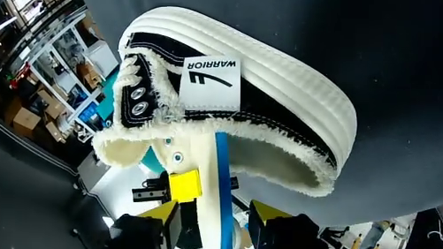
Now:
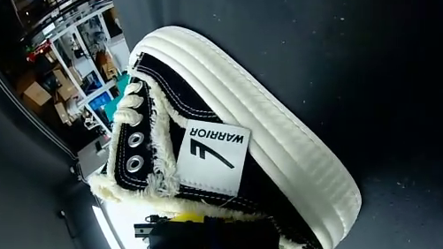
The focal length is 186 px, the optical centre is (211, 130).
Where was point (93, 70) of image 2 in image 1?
[76, 83]
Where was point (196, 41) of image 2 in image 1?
[179, 12]
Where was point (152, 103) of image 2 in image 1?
[149, 65]
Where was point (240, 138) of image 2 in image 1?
[233, 63]
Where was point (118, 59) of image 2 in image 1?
[100, 66]
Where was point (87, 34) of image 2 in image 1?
[63, 50]
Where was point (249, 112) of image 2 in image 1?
[236, 50]
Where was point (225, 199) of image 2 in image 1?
[230, 113]
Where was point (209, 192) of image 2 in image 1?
[213, 111]
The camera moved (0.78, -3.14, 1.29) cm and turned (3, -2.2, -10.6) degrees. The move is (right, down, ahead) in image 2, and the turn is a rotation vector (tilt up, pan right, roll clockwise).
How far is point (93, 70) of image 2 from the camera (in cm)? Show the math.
In image 1: (76, 83)
Lens distortion: too large to triangulate
Estimated depth ≈ 221.0 cm
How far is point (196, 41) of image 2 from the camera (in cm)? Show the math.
In image 1: (179, 12)
Lens distortion: too large to triangulate
Estimated depth ≈ 12.7 cm
